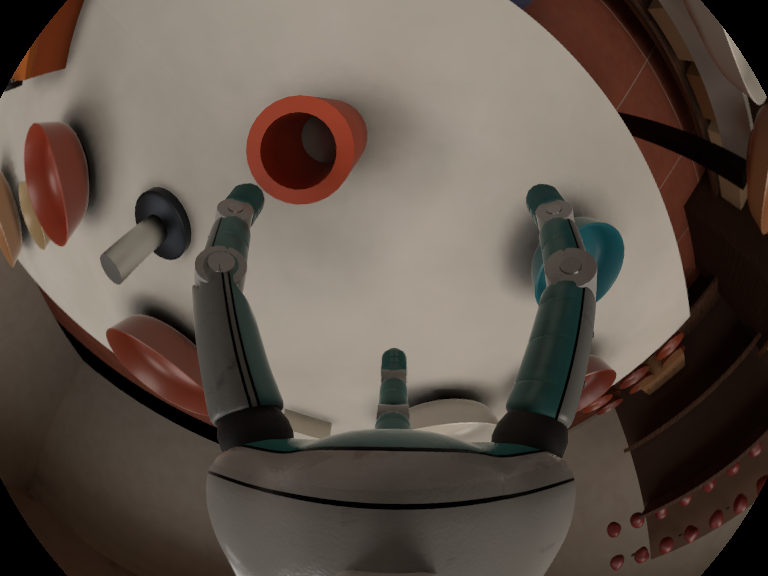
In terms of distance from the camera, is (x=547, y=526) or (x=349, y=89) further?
(x=349, y=89)

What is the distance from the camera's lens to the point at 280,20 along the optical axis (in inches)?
4.61

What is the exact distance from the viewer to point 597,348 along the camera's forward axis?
37.2 cm

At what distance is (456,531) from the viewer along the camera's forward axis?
0.062 feet

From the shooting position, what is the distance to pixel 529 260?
0.856ft

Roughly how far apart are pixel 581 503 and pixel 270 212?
16.429 ft

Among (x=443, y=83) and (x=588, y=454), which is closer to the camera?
(x=443, y=83)

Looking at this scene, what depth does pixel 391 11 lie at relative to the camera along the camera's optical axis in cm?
11.8

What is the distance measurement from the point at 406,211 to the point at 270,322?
24.3 centimetres

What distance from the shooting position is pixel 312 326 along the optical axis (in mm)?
341

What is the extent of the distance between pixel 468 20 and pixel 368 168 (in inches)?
6.43

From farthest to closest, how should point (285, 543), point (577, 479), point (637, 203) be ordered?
point (577, 479), point (637, 203), point (285, 543)

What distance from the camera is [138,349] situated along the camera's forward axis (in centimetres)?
37.6

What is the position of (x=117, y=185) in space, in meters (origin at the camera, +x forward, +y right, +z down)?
(0.195, -0.364, -0.140)

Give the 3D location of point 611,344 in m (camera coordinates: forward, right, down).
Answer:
(0.366, 0.456, 0.113)

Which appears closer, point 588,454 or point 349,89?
point 349,89

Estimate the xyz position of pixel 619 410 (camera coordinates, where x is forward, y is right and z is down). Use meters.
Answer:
(1.518, 2.237, 1.164)

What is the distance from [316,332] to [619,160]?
43.9 cm

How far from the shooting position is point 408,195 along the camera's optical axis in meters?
0.224

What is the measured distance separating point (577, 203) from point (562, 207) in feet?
0.644

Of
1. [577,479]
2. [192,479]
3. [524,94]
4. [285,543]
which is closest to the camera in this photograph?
[285,543]

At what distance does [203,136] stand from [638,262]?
568 mm

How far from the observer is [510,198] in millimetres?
218
